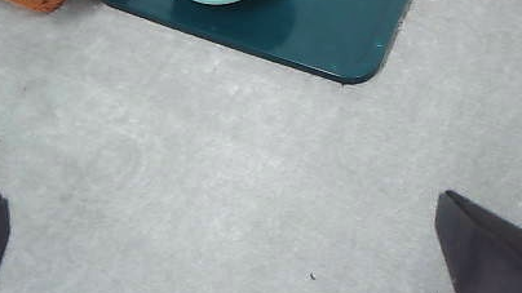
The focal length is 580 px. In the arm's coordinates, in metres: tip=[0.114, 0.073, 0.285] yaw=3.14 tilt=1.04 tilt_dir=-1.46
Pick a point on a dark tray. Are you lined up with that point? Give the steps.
Dark tray: pixel (348, 1)
Where the gripper would land if lowered vertically: below the image
Error right in the image ≈ 0.061 m
Error up in the image ≈ 0.296 m
Image right, in the arm's axes = (cos(yaw), sin(yaw)) = (cos(3.14), sin(3.14)) = (-1.000, 0.002)
Image up, in the arm's axes = (-sin(yaw), cos(yaw)) = (-0.002, -1.000)
Move = error right × image right + error up × image up = 0.061 × (-1.000, 0.002) + 0.296 × (-0.002, -1.000) = (-0.062, -0.296) m
Target = tip + move = (0.114, 0.073) + (-0.062, -0.296) = (0.052, -0.223) m
Distance to move = √((-0.062)² + (-0.296)²) = 0.302 m
Lined up (within 0.02 m)? 0.302 ≥ 0.02, so no
